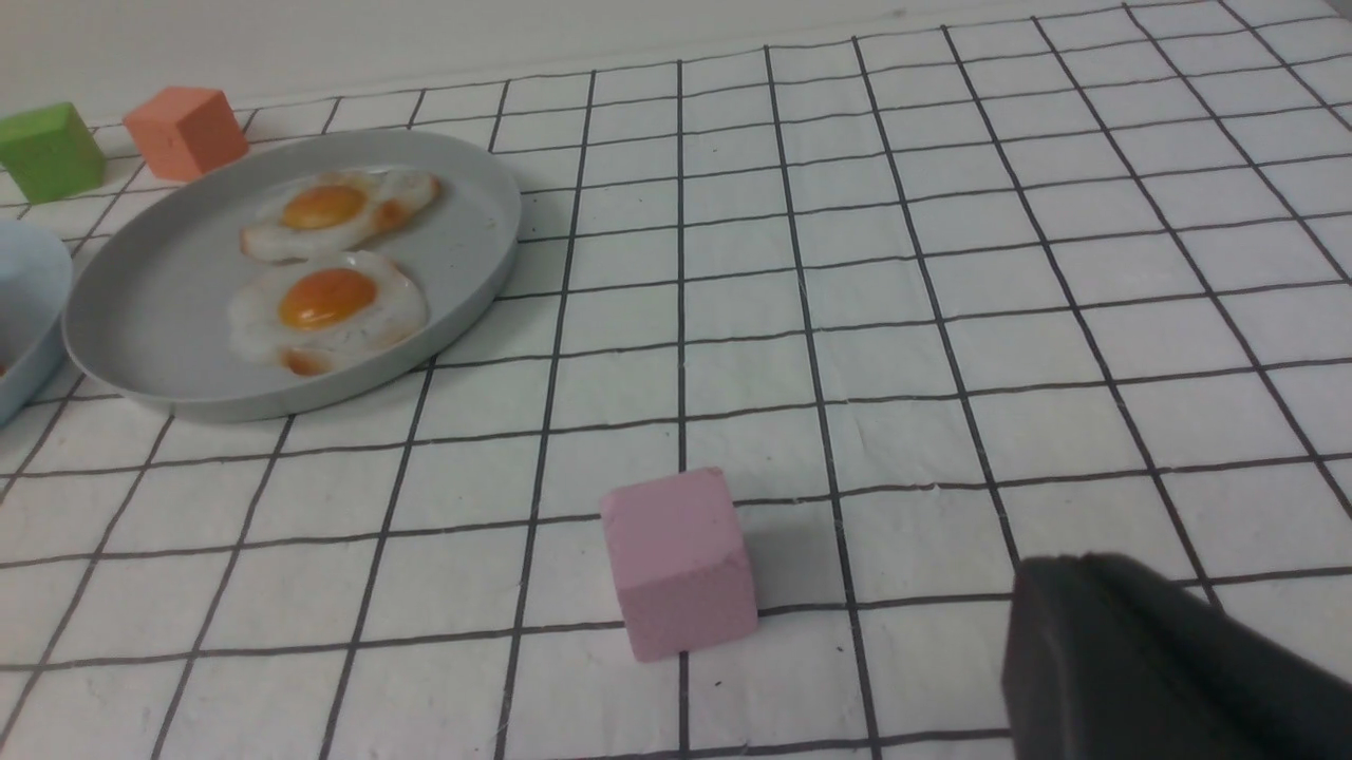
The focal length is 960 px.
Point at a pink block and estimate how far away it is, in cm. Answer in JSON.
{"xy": [669, 518], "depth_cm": 25.4}
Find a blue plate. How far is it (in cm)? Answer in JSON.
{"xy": [35, 257], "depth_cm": 43.4}
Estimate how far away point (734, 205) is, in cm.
42.0
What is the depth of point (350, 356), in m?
0.363
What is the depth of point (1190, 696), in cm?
8.5
